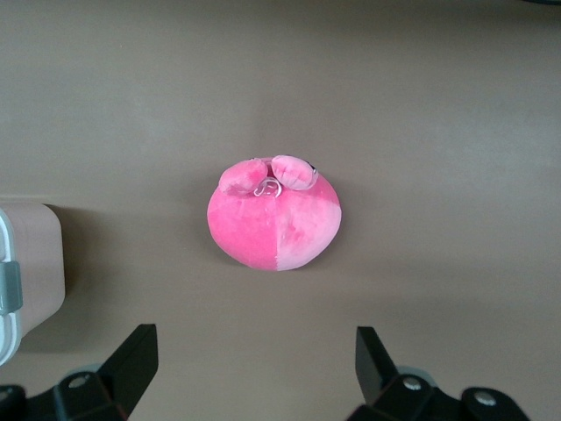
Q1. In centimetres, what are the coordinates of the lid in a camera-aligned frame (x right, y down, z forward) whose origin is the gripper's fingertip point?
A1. (-33.3, 2.7, 26.1)

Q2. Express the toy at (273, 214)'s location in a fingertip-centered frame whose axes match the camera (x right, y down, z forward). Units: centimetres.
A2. (0.0, -5.7, 25.3)

